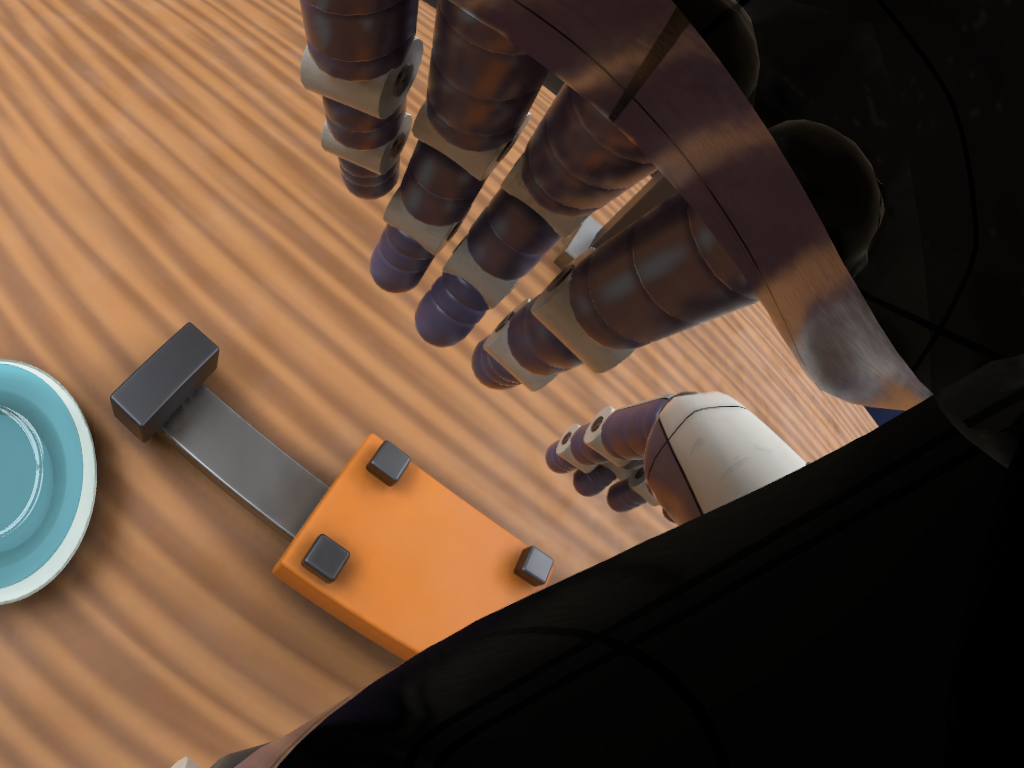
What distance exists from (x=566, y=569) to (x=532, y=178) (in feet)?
0.969

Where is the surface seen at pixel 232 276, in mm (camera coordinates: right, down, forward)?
(-176, -68, 299)

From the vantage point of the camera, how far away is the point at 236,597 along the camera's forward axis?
8.70 inches

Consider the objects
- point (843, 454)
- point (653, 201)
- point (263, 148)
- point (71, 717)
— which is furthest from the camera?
point (653, 201)

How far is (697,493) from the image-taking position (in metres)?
0.102

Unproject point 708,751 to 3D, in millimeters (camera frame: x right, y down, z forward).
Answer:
(12, 23, 26)

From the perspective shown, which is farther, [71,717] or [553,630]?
[71,717]

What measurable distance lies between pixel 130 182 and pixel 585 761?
1.315 feet

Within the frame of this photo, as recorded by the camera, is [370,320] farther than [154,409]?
Yes

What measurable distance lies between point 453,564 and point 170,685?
15.2cm

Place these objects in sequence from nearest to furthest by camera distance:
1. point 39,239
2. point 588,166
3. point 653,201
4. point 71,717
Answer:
point 588,166
point 71,717
point 39,239
point 653,201

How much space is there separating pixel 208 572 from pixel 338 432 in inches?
4.31

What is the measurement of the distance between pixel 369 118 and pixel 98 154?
0.358 meters

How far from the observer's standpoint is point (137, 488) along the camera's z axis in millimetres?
216

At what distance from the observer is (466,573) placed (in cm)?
24.4

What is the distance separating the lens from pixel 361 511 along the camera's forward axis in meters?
0.231

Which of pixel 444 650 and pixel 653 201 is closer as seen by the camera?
pixel 444 650

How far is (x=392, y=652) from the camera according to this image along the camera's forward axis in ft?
0.765

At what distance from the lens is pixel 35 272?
22.1cm

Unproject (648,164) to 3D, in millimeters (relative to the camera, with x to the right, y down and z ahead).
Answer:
(17, -28, 63)

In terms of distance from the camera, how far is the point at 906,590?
0.020 meters

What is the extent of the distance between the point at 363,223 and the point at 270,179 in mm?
81

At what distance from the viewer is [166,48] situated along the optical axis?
0.347 m
